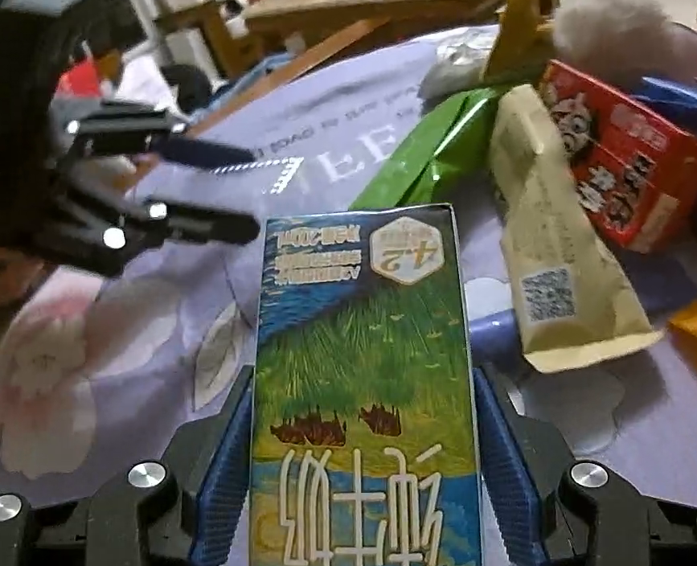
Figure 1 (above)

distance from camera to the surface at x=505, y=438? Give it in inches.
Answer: 3.6
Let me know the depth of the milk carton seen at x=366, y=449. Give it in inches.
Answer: 3.9
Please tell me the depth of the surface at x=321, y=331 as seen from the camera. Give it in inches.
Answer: 4.4
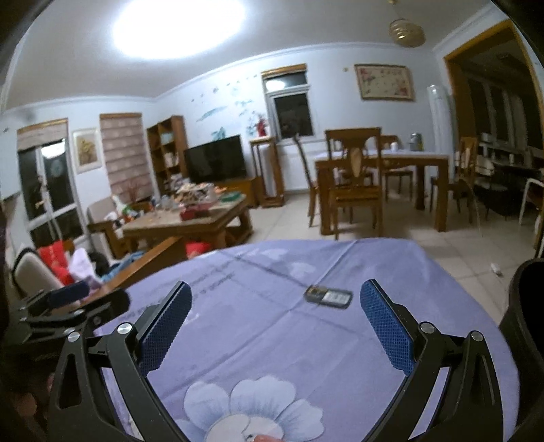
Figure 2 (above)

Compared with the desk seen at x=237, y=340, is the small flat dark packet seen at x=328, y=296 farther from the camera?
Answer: yes
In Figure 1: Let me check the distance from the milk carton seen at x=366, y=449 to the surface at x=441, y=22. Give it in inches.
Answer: 76.2
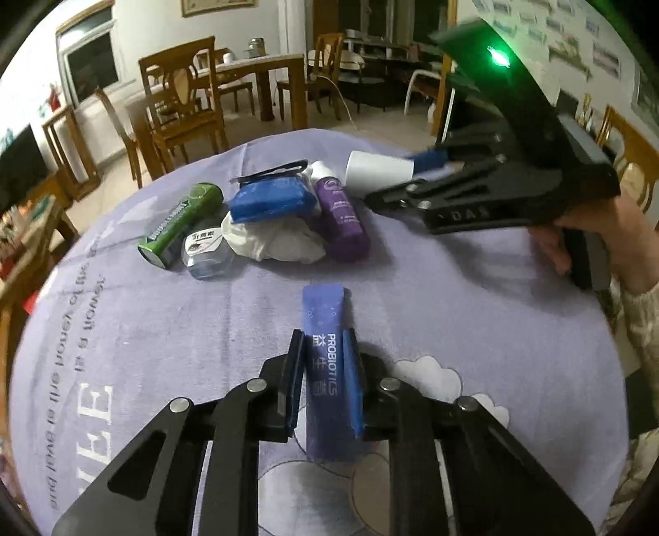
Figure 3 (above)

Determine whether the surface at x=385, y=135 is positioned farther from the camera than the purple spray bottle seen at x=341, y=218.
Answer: yes
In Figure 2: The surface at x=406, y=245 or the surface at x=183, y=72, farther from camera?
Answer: surface at x=183, y=72
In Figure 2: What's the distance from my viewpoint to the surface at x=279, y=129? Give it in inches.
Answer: 141.8
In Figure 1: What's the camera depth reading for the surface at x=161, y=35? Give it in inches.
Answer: 124.4
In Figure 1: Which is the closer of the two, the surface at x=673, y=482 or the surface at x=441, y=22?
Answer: surface at x=673, y=482
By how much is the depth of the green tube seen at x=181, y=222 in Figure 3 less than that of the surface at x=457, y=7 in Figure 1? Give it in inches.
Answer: 57.0
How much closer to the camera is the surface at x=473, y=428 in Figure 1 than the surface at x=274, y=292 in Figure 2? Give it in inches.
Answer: 7.7
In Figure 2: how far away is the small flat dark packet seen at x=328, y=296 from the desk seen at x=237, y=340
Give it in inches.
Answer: 5.1
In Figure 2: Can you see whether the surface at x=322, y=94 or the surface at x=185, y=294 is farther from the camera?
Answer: surface at x=322, y=94
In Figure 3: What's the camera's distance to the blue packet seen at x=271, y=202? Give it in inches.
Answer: 5.4
